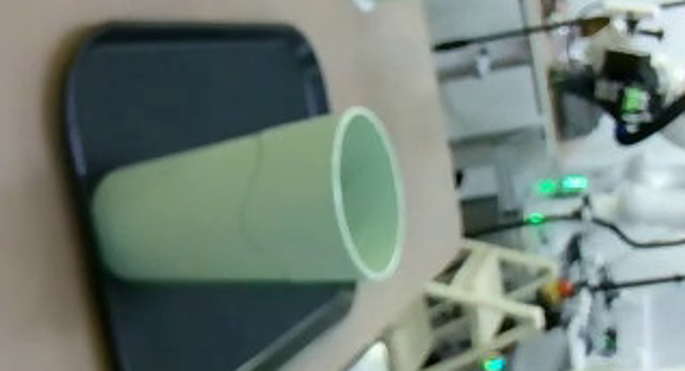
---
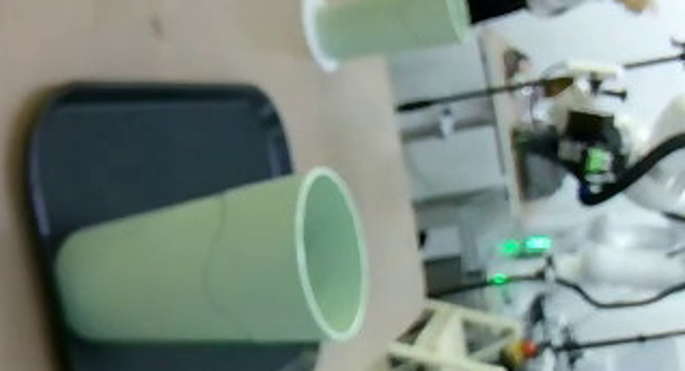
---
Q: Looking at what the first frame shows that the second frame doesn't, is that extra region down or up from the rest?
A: Down.
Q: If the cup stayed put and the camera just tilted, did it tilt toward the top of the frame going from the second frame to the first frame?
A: No.
